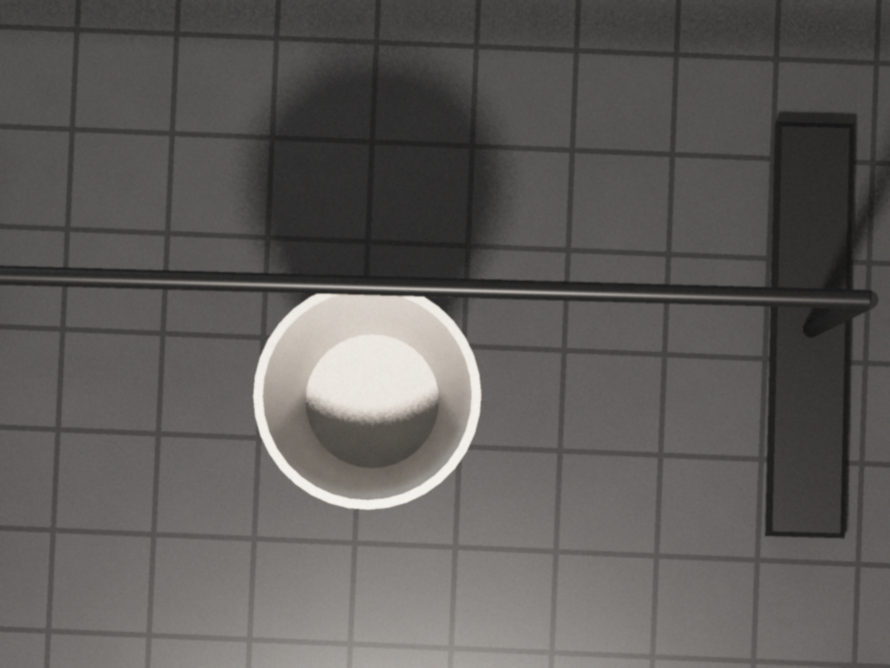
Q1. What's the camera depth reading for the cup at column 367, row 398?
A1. 1.29 m

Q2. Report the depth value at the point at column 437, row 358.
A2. 1.27 m

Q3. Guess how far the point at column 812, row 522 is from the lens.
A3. 1.39 m

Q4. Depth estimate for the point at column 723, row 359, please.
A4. 1.41 m

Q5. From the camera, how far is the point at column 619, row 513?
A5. 1.40 m

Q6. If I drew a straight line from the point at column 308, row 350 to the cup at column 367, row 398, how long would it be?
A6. 0.04 m

